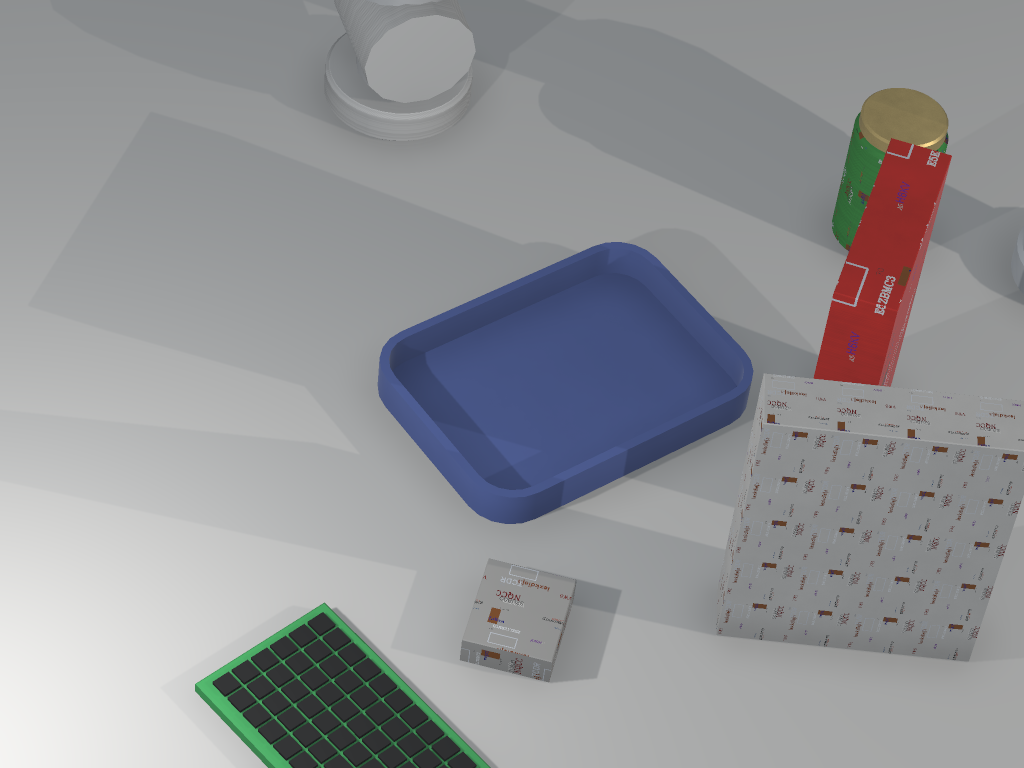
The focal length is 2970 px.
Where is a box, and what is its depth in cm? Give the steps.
Location: (871, 517)
Edge pixels: (736, 503), (1010, 533)
Span in the image = √((1010 − 736)² + (533 − 503)²) = 276 px
Physical span ≈ 21.1 cm
Distance = focal length × physical span ÷ span in the image = 2970 × 21.1 ÷ 276 = 227.1 cm
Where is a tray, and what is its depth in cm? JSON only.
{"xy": [563, 381], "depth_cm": 257.4}
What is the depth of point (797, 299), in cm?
266.7
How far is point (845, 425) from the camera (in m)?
2.22
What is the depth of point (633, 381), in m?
2.58
